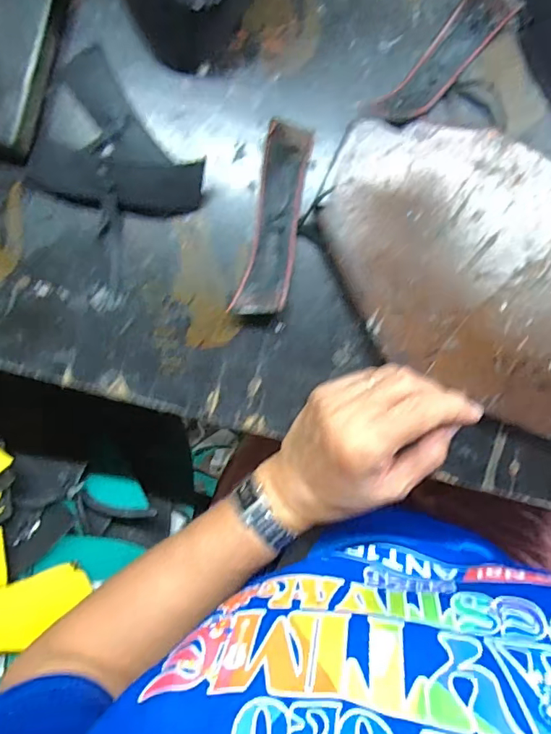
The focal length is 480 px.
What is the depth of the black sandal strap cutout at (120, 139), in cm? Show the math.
Endpoints: (37, 138), (201, 199)
Real size ≈ 12.0 cm
Size in the image = sqrt((201 - 37)^2 + (199 - 138)^2) = 175 px
Distance = focal length * real size / size in the image = 480 * 12.0 / 175 = 32.9 cm
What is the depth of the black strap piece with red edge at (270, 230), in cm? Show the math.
Endpoints: (296, 126), (253, 317)
Real size ≈ 13.2 cm
Size in the image = sqrt((296 - 253)^2 + (317 - 126)^2) = 196 px
Distance = focal length * real size / size in the image = 480 * 13.2 / 196 = 32.3 cm
